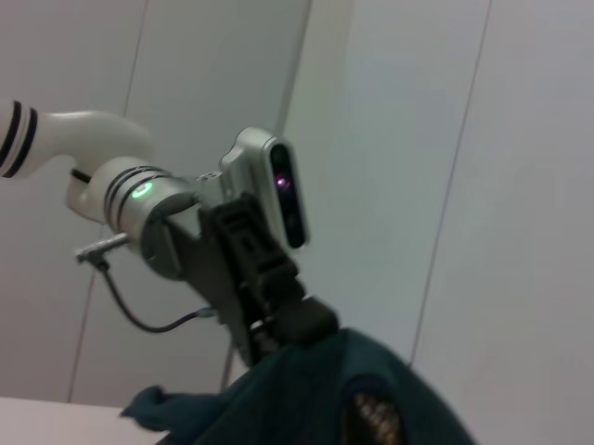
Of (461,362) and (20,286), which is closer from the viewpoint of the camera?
(461,362)

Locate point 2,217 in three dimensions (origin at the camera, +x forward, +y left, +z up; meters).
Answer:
(1.283, 0.680, 0.016)

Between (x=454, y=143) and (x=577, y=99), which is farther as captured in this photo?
(x=454, y=143)

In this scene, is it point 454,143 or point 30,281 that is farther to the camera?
point 30,281

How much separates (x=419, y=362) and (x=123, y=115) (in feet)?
3.138

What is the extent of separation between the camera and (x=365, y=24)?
96.5 centimetres

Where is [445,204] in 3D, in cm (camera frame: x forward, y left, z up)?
(65.0, -16.5, 2.3)

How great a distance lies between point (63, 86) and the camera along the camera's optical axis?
1277mm

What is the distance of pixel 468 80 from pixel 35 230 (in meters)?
1.050

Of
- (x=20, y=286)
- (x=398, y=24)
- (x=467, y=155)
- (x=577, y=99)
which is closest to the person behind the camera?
(x=577, y=99)

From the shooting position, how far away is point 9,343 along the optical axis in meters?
1.323

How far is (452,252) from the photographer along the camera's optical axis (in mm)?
623

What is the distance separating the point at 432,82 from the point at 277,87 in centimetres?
71.6

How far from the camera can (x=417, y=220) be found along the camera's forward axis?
0.701 meters

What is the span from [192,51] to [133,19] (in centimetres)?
14.7

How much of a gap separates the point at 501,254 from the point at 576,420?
0.543ft

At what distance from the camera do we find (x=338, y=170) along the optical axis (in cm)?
96.4

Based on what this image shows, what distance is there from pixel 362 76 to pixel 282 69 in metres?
0.493

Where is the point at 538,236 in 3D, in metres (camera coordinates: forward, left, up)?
(0.509, -0.212, -0.011)

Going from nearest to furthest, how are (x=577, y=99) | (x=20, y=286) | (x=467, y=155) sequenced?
(x=577, y=99) → (x=467, y=155) → (x=20, y=286)

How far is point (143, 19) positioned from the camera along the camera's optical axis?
1303mm

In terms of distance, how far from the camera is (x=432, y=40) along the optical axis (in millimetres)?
745

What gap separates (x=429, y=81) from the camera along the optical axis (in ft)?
2.407
